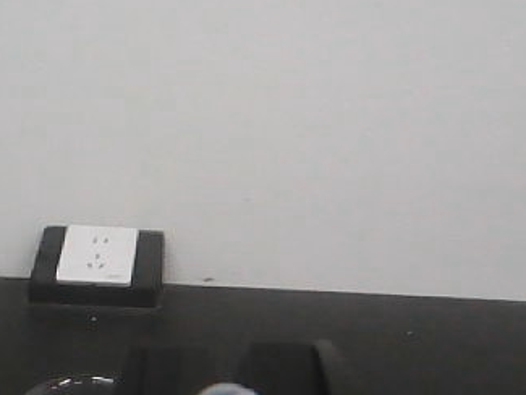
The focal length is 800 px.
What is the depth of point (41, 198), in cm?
95.9
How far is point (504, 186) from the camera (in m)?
0.95
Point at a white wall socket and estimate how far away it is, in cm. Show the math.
Position in the image: (96, 256)
Opposite edges: (59, 254), (134, 257)
Apparent size = √((134 - 59)² + (257 - 254)²) = 75 px
True size ≈ 8.6 cm
Depth = focal length × true size / apparent size = 800 × 8.6 / 75 = 91.7 cm
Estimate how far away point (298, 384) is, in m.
0.11
